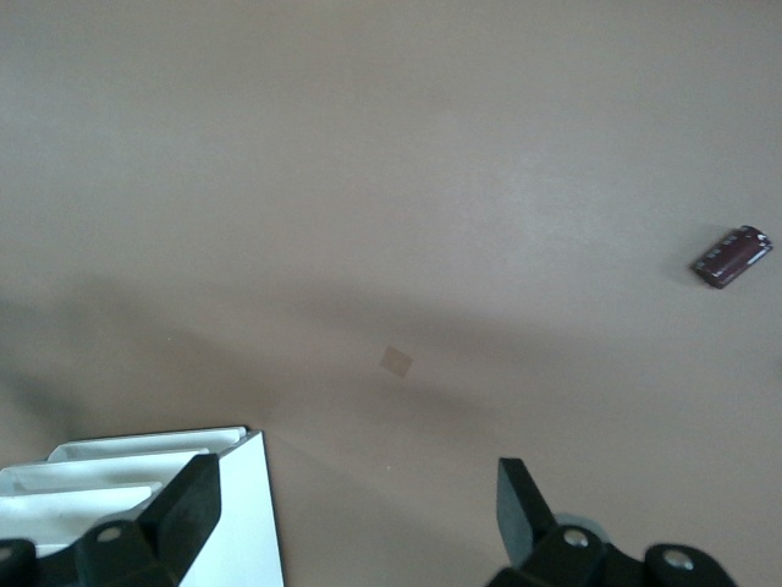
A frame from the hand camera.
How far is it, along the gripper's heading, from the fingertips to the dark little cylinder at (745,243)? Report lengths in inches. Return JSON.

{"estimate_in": 9.3}

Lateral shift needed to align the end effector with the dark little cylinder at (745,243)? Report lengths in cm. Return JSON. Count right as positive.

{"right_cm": 30.8}

